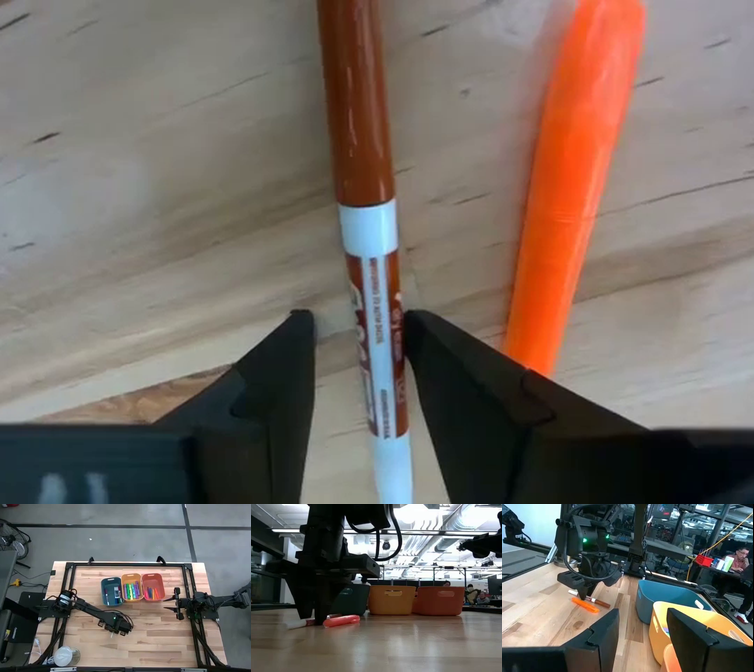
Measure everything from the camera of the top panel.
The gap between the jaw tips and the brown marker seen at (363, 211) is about 0.040 m.
